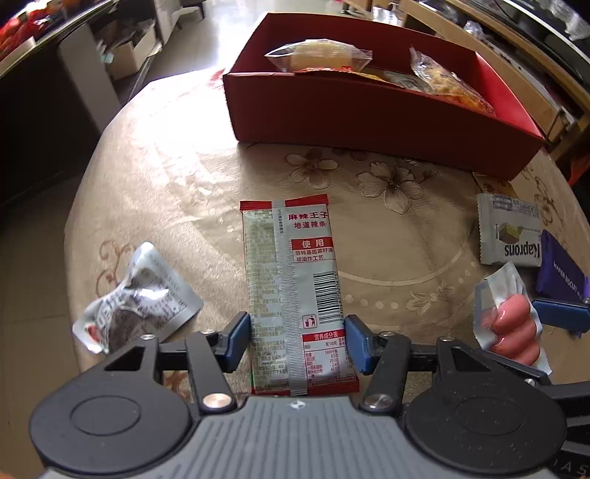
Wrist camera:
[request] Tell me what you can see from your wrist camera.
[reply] I see a table with a shiny patterned cover, with several wrapped snacks lying on it and an open box of more packaged food at the far side. My gripper's black and blue fingers are at the bottom of the view, on either side of a long packet. Cluttered surfaces and a tiled floor are visible in the background.
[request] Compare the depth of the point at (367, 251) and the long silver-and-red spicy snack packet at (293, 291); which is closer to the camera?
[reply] The long silver-and-red spicy snack packet at (293, 291).
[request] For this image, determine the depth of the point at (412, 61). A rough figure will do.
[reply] 0.22 m.
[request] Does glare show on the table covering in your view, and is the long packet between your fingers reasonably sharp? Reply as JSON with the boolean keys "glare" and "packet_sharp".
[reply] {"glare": true, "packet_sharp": true}
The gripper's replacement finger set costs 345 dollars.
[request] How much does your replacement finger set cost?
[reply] 345 dollars
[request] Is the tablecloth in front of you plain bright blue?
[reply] No, the tablecloth is a shiny beige-gold with a floral pattern.
